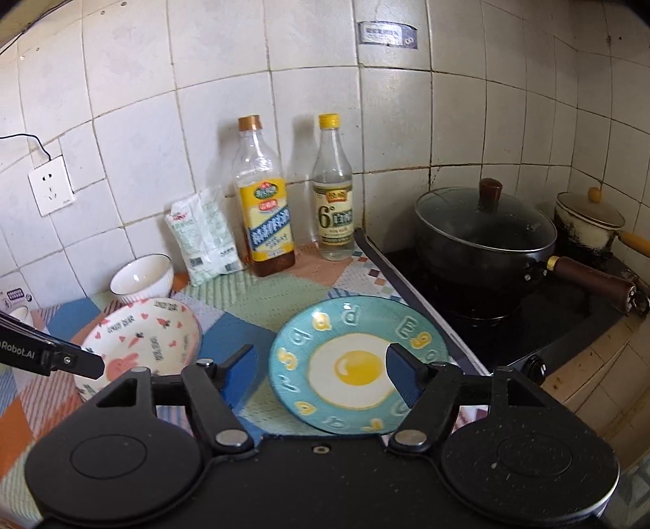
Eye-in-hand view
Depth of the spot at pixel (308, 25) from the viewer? 364 millimetres.
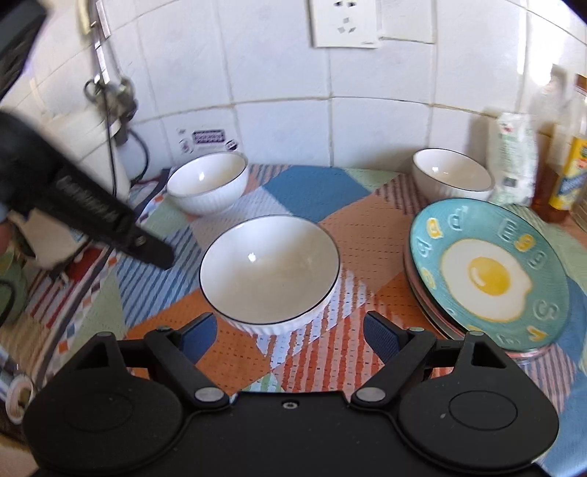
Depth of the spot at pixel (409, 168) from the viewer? 403 millimetres.
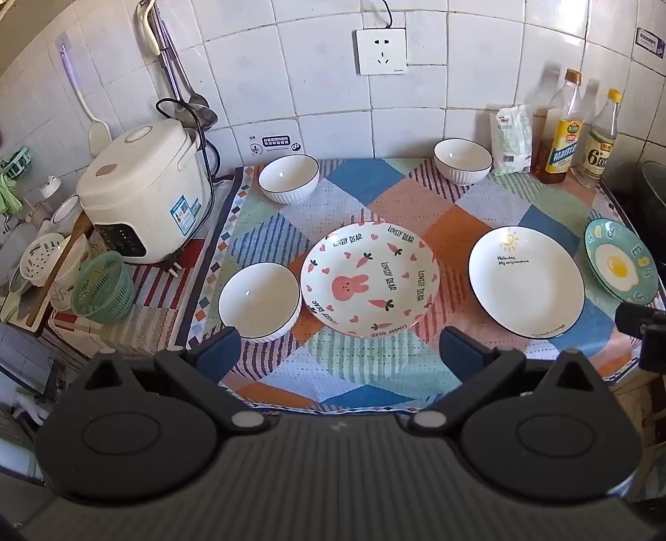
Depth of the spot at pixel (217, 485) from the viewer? 40 millimetres.
